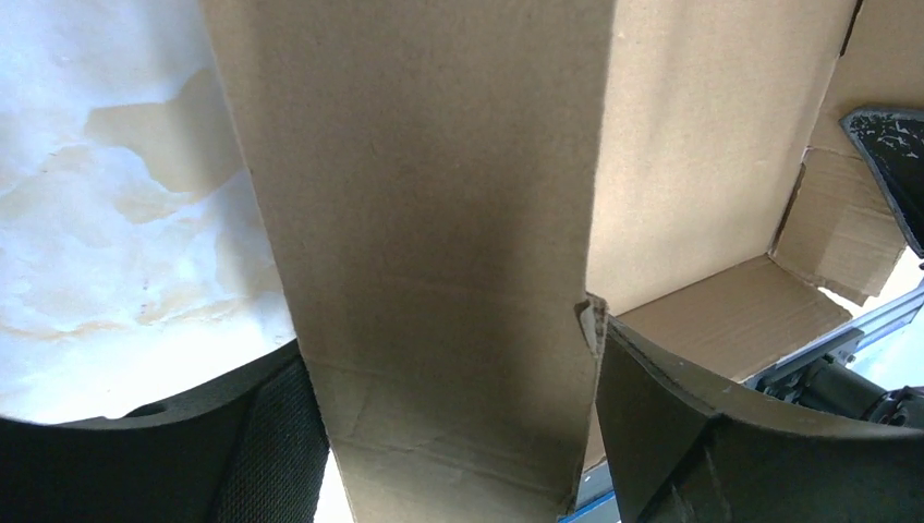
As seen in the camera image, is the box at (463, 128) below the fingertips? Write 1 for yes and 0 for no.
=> 0
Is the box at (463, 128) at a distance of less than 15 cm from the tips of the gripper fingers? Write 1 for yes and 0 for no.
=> 1
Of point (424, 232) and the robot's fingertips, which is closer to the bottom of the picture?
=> the robot's fingertips
